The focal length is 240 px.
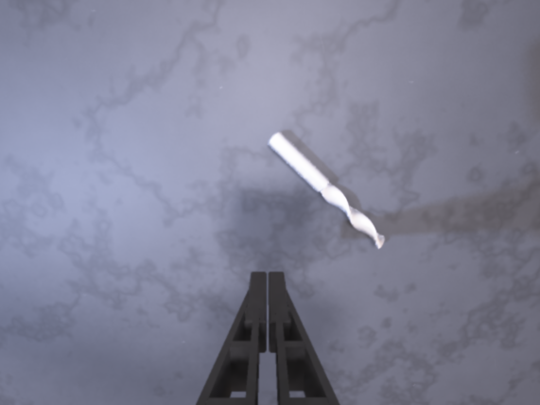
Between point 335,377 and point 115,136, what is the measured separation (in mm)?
225

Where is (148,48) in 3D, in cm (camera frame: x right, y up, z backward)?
(-6.7, 8.4, -13.3)

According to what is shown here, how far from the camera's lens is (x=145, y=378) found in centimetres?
18.7

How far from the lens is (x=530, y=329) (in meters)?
0.17

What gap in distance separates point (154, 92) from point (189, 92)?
0.066 ft

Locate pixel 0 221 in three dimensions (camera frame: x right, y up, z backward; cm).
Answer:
(-17.6, -1.3, -15.8)

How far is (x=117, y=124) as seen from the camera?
0.14 metres

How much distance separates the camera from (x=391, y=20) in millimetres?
129

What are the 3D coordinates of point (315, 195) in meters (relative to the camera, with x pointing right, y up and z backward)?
(0.028, 0.004, -0.152)

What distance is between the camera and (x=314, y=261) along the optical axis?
0.16 m

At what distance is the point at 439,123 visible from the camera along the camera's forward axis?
5.55 inches

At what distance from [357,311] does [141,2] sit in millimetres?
227

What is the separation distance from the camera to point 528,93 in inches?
5.39

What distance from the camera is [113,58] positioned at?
0.442 ft

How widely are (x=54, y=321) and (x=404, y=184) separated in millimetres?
259

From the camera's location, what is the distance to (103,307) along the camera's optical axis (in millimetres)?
173

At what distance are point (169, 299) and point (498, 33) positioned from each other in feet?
0.82

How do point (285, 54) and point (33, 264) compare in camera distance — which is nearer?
point (285, 54)

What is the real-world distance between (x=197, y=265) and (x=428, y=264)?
15.4 centimetres
